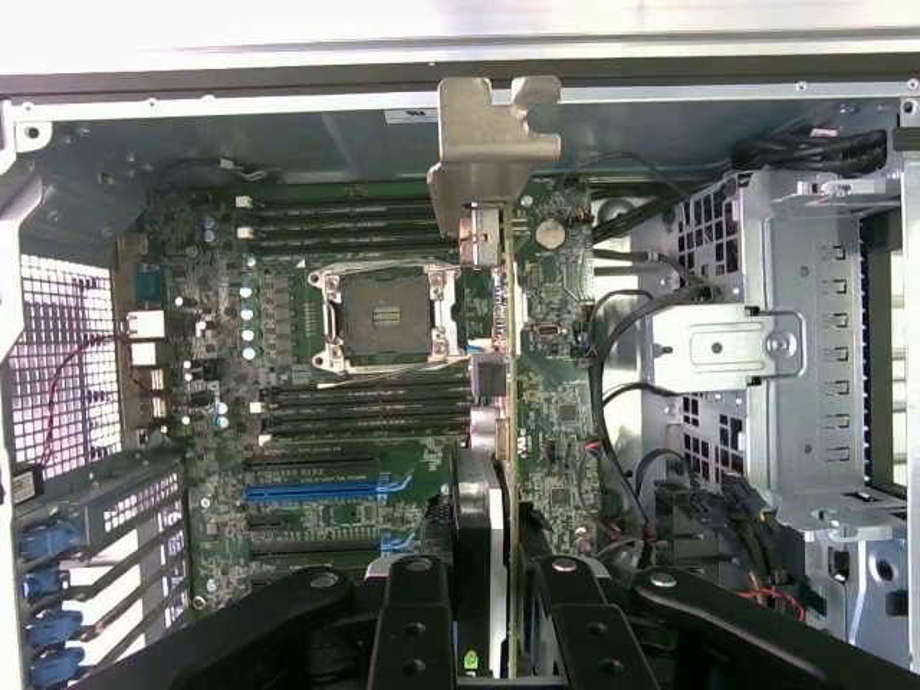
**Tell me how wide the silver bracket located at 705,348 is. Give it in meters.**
0.048 m

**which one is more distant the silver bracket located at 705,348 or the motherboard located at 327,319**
The motherboard

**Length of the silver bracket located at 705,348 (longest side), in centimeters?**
8.9 cm

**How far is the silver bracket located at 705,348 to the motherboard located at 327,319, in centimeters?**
23.5 cm

